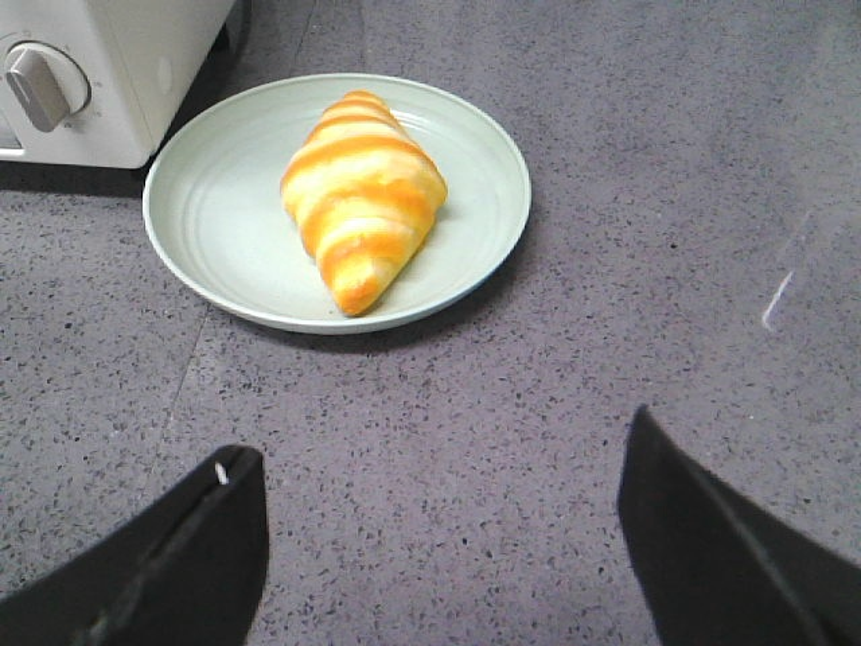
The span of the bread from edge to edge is 7.4 cm.
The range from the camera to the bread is 31.3 cm.
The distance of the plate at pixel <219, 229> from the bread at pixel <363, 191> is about 8.8 cm.
